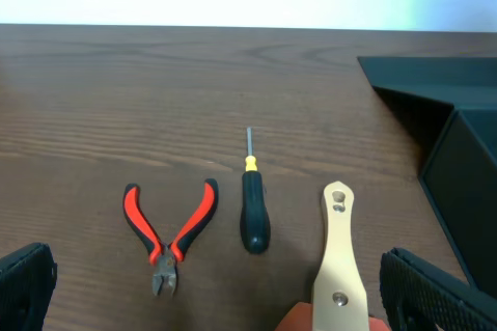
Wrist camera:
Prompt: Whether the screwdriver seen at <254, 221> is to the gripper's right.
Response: yes

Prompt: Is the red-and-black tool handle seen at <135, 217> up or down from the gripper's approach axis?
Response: down

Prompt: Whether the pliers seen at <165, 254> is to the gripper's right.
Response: no

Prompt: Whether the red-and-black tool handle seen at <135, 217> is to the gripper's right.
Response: no

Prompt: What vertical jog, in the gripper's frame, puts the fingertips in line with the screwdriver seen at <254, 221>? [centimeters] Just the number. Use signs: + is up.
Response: -9.8

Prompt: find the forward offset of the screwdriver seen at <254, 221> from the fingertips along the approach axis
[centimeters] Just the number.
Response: 14.1

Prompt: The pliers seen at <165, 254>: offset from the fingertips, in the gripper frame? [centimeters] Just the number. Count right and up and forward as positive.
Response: [-4.0, -11.5, 12.3]

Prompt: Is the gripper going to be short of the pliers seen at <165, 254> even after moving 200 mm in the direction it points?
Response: no

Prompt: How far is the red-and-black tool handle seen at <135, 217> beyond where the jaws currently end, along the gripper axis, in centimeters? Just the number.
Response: 15.3

